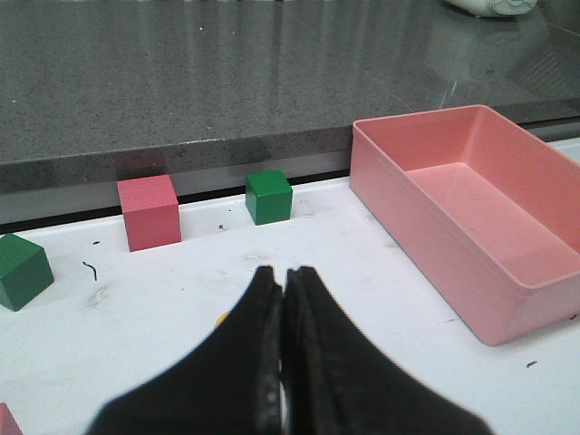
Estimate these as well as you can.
The z-distance from the camera to the spot at (108, 58) is 73 cm.
The z-distance from the camera to the spot at (149, 238) is 52 cm.
The z-distance from the camera to the spot at (501, 240) is 58 cm.
The z-distance from the camera to the spot at (124, 377) is 39 cm.
The z-distance from the camera to the spot at (151, 318) is 45 cm.
